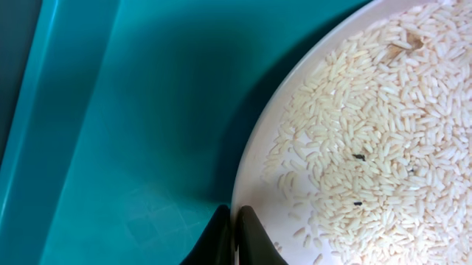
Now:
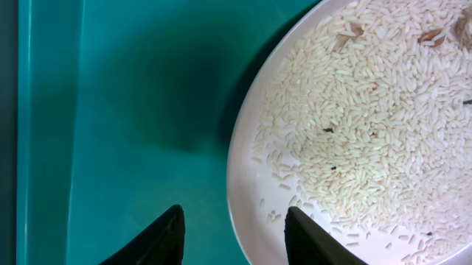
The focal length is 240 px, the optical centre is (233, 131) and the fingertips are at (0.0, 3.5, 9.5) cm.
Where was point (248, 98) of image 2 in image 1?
[274, 100]
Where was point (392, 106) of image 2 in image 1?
[441, 140]
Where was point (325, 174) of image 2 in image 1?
[345, 209]
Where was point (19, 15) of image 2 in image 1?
out of view
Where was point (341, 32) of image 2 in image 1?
[395, 41]
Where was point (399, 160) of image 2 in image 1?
[438, 208]
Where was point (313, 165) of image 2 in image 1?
[333, 195]
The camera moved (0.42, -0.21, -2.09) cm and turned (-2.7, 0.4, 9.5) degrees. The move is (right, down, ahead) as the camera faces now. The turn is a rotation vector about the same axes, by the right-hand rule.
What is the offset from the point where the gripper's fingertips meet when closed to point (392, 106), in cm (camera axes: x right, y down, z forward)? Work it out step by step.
Same point in image 1: (441, 140)
Lens distortion: small
Without the rotation = (441, 140) rotated by (2.7, -0.4, -9.5) degrees = (436, 95)
Parallax in x = 436 - 392 = 44 px
Pixels from centre = 436 - 233 = 203 px
Depth = (focal length * move right - pixels from centre * move ahead) / parallax = (240 * 0.42 - 203 * (-2.09)) / 44 = (100.8 - (-424.27)) / 44 = 525.07 / 44 = 11.9 cm
Right of the camera = (x - centre x) * depth / focal length = (392 - 233) * 11.9 / 240 = 7.9 cm
Down from the camera = (y - centre y) * depth / focal length = (106 - 131) * 11.9 / 240 = -1.2 cm
Offset = (right, down, depth) - fingertips = (7.9, -1.2, 11.9) - (0.0, 3.5, 9.5) = (7.9, -4.7, 2.4) cm
Between the fingers? no
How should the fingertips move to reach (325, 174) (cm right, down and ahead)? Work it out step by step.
Same point in image 1: (345, 209)
Lens distortion: small
Without the rotation = (345, 209) rotated by (2.7, -0.4, -9.5) degrees = (352, 178)
Parallax in x = 352 - 325 = 27 px
Pixels from centre = 352 - 233 = 119 px
Depth = (focal length * move right - pixels from centre * move ahead) / parallax = (240 * 0.42 - 119 * (-2.09)) / 27 = (100.8 - (-248.71)) / 27 = 349.51 / 27 = 12.9 cm
Right of the camera = (x - centre x) * depth / focal length = (325 - 233) * 12.9 / 240 = 4.9 cm
Down from the camera = (y - centre y) * depth / focal length = (174 - 131) * 12.9 / 240 = 2.3 cm
Offset = (right, down, depth) - fingertips = (4.9, 2.3, 12.9) - (0.0, 3.5, 9.5) = (4.9, -1.2, 3.4) cm
Between the fingers? no
